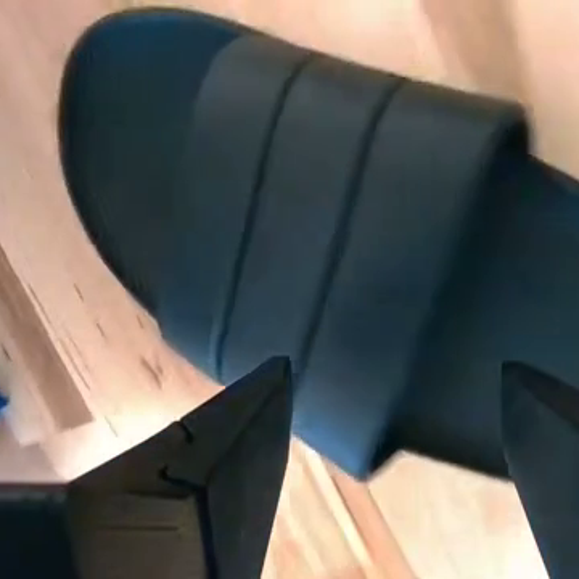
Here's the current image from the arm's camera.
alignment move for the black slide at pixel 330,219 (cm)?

left: 1.8 centimeters; up: 2.6 centimeters

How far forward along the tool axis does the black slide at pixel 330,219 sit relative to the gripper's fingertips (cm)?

4.4 centimeters

